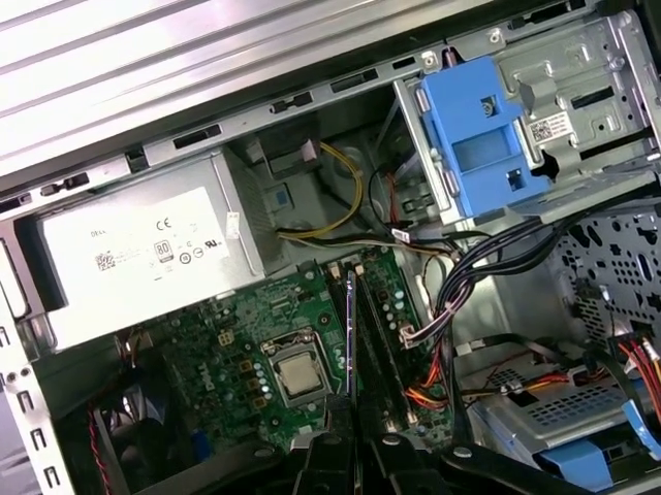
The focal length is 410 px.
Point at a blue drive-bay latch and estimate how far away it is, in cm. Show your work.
Position in the image: (469, 119)
Endpoints: (454, 67), (506, 204)
Apparent span = √((506 − 454)² + (204 − 67)²) = 147 px
Actual span ≈ 8.0 cm
Distance from the camera = focal length × actual span / apparent span = 410 × 8.0 / 147 = 22.3 cm
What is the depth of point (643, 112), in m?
0.229
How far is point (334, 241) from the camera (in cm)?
37.5
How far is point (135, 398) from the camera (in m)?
0.288
